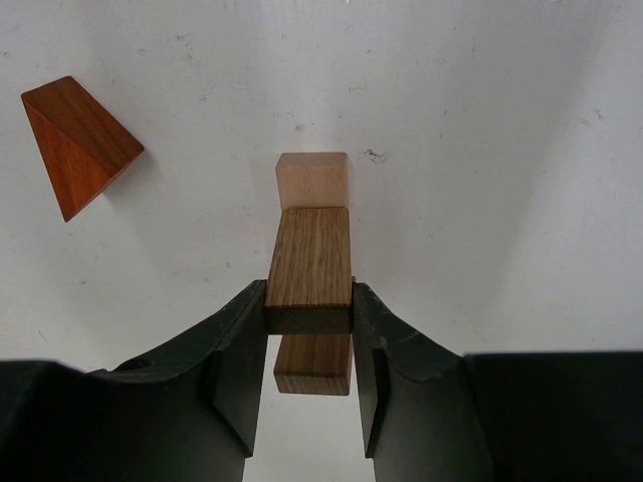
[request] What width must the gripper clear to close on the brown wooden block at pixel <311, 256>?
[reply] Around 2.8cm.
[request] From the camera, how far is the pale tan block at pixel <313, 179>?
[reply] Around 16.9cm.
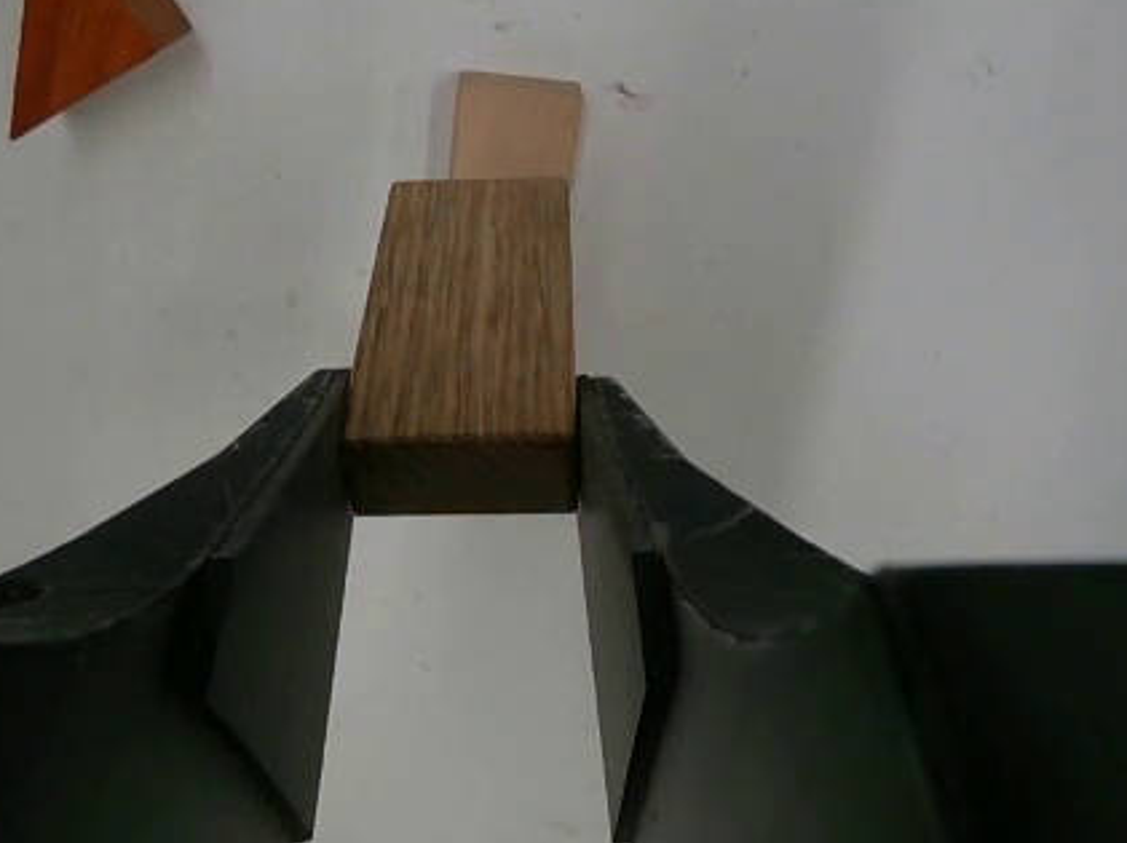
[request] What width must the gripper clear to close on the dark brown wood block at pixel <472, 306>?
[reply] Around 2.9cm.
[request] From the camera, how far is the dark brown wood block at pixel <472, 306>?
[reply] Around 14.8cm.
